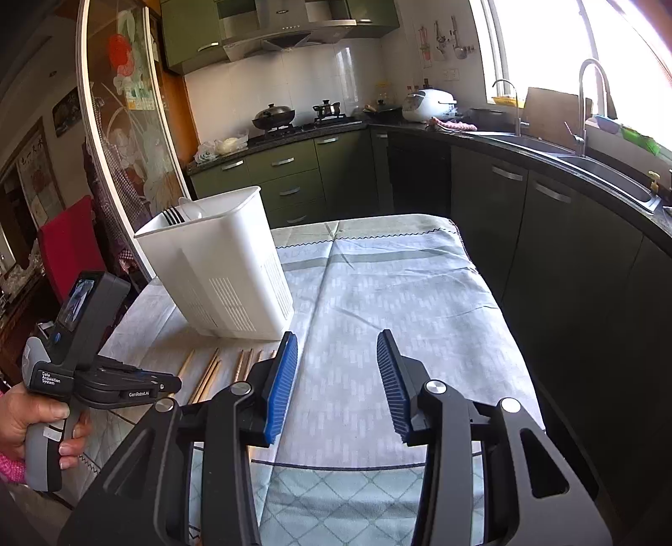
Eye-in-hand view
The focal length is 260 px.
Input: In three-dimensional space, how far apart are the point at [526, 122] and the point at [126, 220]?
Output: roughly 176.2 cm
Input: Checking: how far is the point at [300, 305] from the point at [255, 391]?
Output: roughly 23.8 cm
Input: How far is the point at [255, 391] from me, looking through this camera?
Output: roughly 8.1 cm
